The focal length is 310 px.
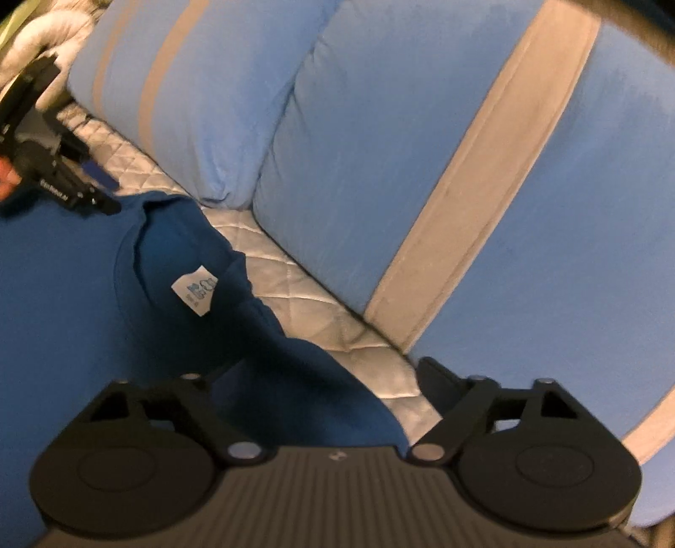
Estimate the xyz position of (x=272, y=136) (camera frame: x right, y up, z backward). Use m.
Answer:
(-0.055, 0.130, -0.247)

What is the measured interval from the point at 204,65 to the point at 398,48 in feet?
0.66

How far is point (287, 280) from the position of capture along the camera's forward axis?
25.4 centimetres

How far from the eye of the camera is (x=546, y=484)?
3.9 cm

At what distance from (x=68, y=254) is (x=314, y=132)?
0.23 metres

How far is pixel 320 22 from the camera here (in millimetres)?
213

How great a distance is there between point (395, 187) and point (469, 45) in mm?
107

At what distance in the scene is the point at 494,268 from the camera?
0.519ft

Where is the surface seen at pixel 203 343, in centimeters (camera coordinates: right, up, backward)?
(-8.6, -3.8, -18.9)

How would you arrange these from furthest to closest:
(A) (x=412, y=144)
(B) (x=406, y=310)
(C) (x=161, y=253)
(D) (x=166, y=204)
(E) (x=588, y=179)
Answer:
(D) (x=166, y=204), (C) (x=161, y=253), (B) (x=406, y=310), (A) (x=412, y=144), (E) (x=588, y=179)

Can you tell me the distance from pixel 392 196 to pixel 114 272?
8.39 inches

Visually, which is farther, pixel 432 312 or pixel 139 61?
pixel 139 61

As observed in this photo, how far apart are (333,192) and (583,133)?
6.48 inches

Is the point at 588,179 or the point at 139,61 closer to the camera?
the point at 588,179

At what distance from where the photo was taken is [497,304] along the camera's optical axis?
6.35 inches

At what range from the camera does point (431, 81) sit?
153 millimetres

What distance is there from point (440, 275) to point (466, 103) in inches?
4.07

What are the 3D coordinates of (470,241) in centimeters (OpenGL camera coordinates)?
(7.5, 2.5, -16.3)

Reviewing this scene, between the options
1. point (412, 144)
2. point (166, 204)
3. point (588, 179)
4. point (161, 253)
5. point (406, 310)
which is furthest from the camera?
point (166, 204)

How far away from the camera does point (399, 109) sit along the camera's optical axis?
0.17 meters

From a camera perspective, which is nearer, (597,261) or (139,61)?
(597,261)

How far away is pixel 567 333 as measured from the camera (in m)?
0.14

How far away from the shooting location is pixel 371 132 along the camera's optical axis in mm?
181
